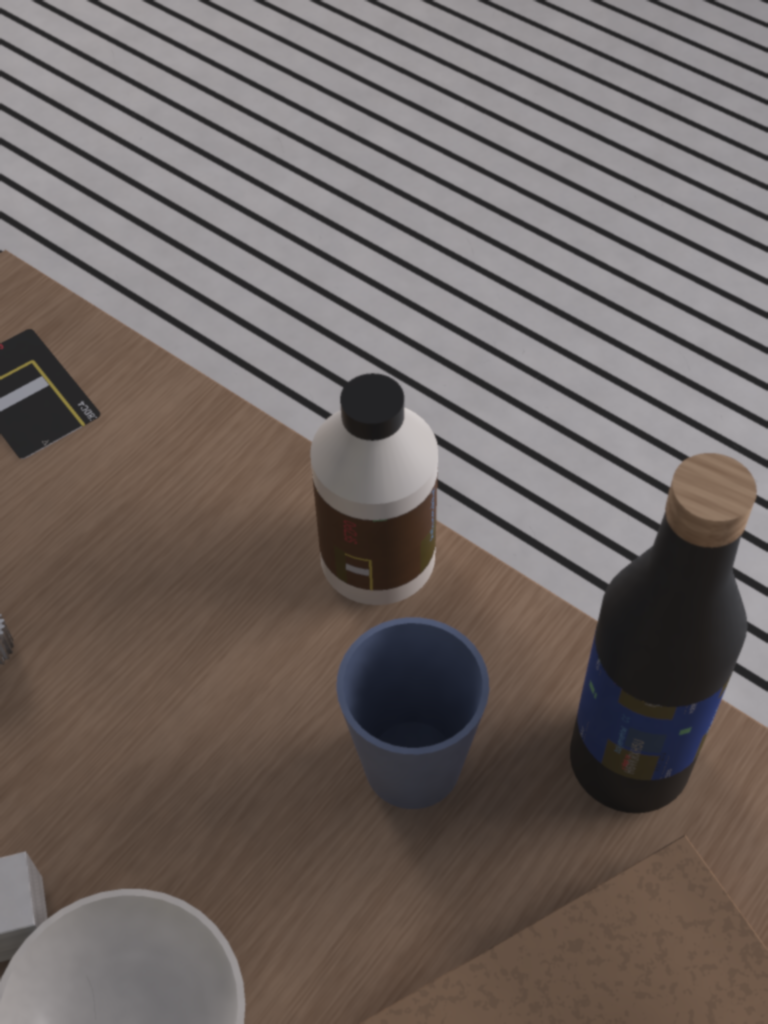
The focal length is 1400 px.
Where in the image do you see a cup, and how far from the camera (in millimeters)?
(412, 707), 689 millimeters

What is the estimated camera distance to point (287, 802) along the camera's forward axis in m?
0.68

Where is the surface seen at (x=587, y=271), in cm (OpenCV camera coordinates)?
(27.4, -32.3, 187.8)

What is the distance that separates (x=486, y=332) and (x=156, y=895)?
4.221 ft

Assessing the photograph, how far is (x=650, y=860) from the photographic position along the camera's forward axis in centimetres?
63.3

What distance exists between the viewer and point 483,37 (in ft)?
7.08

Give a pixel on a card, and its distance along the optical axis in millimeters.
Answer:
(38, 396), 825 millimeters

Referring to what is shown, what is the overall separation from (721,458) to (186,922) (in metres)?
0.32

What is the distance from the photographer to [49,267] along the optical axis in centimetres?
189.7

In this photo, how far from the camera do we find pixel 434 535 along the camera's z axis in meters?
0.73

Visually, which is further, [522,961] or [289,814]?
[289,814]

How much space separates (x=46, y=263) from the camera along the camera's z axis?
1902 mm

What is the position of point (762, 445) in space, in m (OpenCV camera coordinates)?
(0.463, -0.081, 1.709)

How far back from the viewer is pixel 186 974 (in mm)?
628

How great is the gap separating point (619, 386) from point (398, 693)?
1151 millimetres

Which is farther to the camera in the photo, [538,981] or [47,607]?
[47,607]

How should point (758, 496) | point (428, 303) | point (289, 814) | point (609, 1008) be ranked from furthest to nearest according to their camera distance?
point (428, 303)
point (758, 496)
point (289, 814)
point (609, 1008)

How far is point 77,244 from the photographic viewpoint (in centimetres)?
192.1

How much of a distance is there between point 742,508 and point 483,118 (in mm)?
1662
